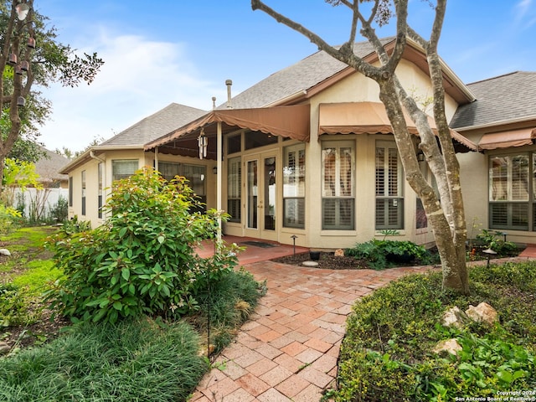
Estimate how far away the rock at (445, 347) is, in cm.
217.2
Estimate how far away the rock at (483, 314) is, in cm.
269.6
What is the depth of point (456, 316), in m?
2.63
